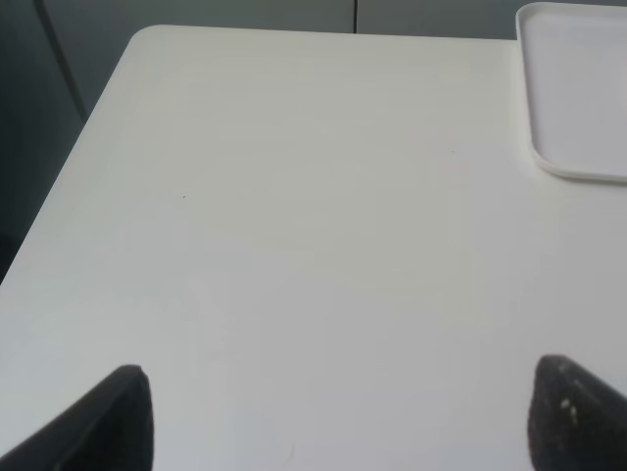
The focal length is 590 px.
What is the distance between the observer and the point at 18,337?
41.2 centimetres

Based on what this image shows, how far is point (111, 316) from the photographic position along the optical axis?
421 mm

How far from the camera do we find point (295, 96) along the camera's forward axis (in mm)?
578

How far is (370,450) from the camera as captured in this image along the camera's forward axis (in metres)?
0.36

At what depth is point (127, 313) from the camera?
1.385 ft

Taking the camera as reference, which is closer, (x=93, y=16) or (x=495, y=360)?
(x=495, y=360)

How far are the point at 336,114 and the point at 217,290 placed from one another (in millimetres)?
219

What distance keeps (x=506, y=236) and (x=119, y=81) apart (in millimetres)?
396

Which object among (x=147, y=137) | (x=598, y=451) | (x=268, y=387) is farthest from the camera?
(x=147, y=137)

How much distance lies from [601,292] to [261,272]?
9.63 inches

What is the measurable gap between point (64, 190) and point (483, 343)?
1.161ft

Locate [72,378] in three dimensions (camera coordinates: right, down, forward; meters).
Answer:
(-0.156, 0.095, 0.392)

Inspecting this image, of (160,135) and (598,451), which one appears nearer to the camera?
(598,451)

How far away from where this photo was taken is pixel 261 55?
24.43 inches

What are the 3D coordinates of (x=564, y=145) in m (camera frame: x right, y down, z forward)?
(0.223, -0.077, 0.532)

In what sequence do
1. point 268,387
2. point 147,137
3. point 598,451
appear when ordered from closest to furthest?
point 598,451 → point 268,387 → point 147,137

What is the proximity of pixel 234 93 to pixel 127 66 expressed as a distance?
12.1 centimetres

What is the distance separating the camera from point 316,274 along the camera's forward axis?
44.2 cm

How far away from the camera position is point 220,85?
23.19 inches

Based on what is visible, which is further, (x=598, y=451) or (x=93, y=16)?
(x=93, y=16)

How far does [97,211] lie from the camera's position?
1.589ft

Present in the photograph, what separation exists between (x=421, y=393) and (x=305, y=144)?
0.25 m

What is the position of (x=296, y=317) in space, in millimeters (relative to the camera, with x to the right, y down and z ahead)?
(-12, 60, 418)
